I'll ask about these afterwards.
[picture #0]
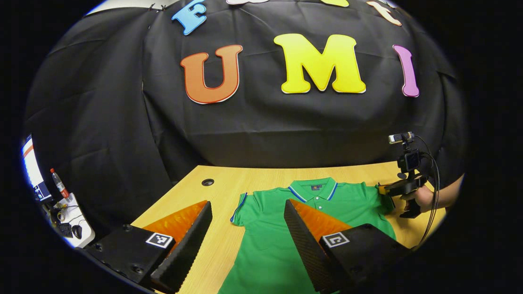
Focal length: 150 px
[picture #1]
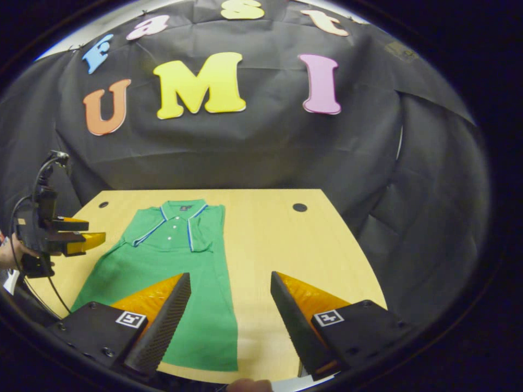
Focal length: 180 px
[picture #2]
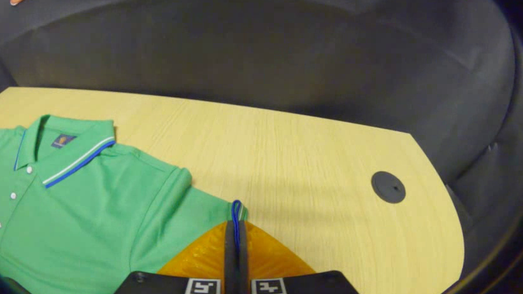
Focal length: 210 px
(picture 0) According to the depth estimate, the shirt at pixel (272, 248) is 0.265 meters from the camera.
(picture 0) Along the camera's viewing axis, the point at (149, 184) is 0.636 meters out.
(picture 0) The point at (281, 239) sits 0.289 meters from the camera.
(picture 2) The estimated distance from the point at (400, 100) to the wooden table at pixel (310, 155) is 0.219 meters.
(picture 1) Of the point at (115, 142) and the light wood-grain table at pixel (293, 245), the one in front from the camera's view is the light wood-grain table at pixel (293, 245).
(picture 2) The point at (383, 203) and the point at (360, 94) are 0.193 meters apart.
